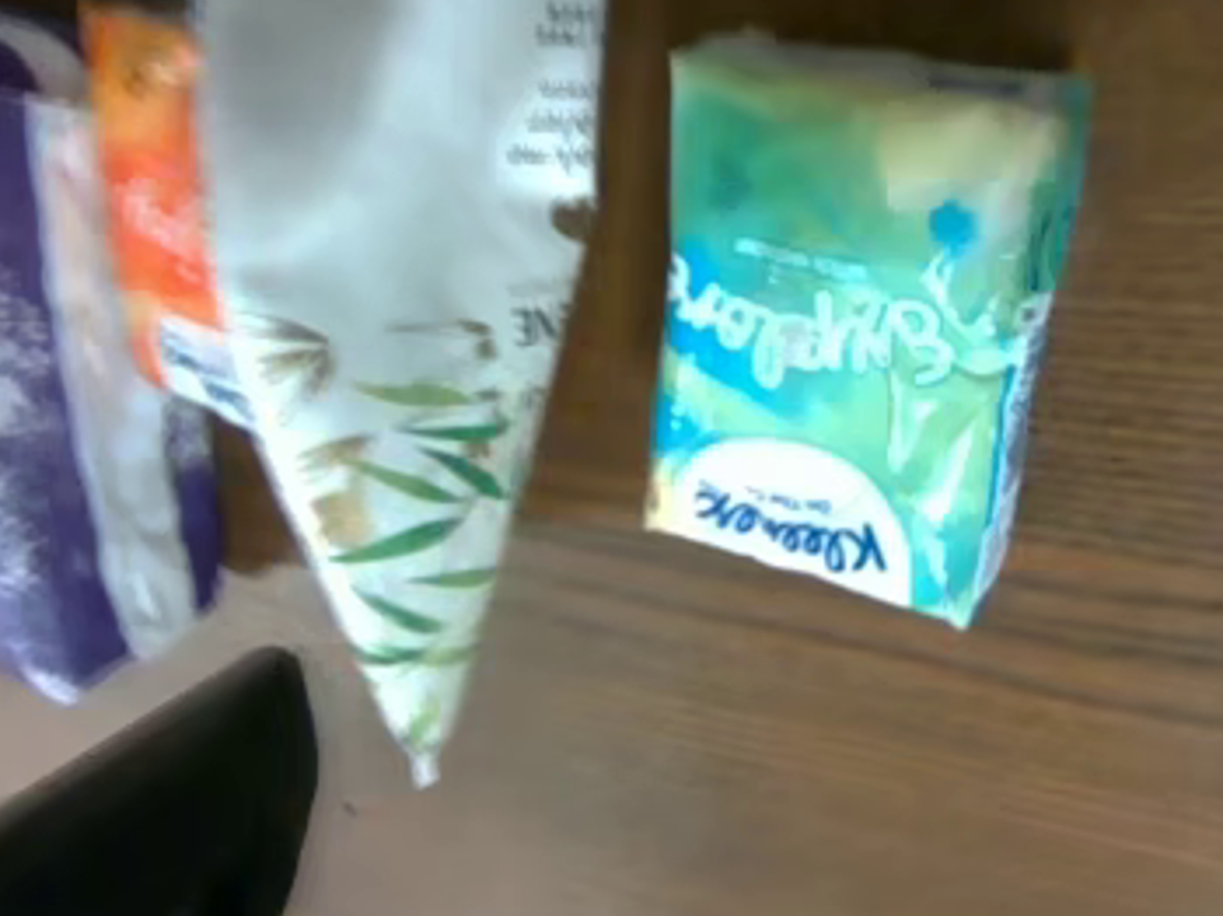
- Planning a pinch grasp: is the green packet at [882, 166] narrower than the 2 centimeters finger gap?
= no
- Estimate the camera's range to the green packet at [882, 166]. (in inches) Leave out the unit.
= 5.7
